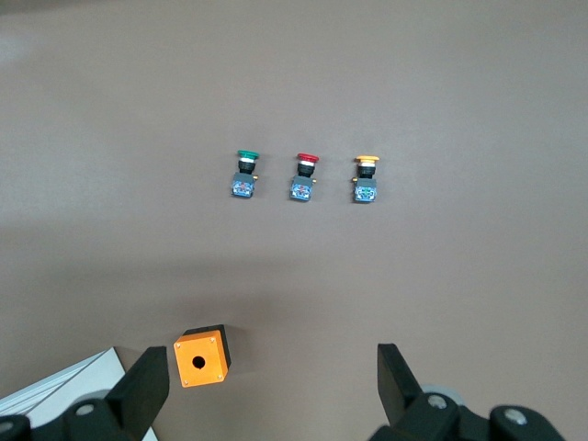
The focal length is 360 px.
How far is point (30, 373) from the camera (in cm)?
66.0
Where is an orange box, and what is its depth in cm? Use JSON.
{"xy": [203, 357], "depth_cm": 58.2}
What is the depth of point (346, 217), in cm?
62.7
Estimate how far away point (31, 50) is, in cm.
62.4
